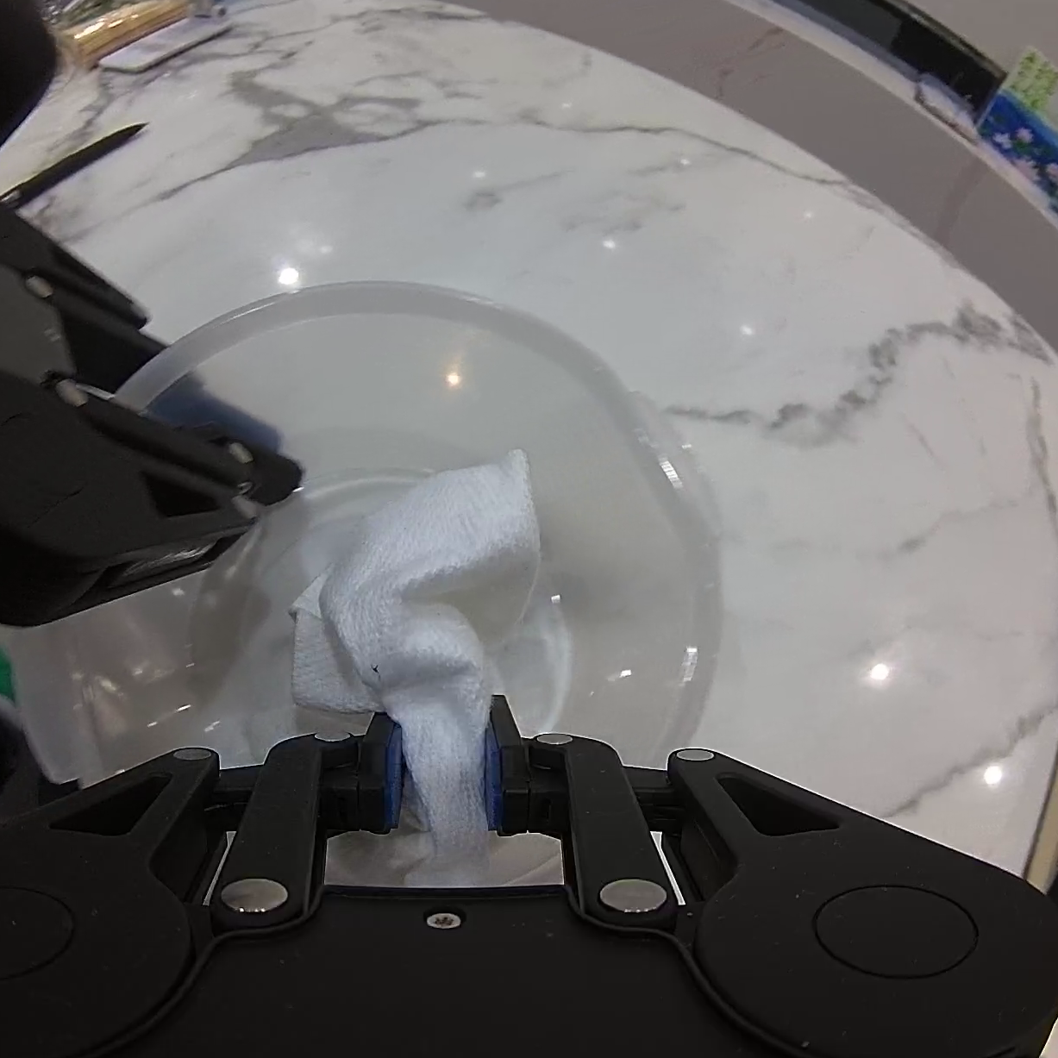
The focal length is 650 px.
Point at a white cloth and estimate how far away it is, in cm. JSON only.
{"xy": [398, 628], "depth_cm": 11.6}
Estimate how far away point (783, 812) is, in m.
0.073
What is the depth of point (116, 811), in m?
0.074
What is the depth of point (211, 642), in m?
0.198
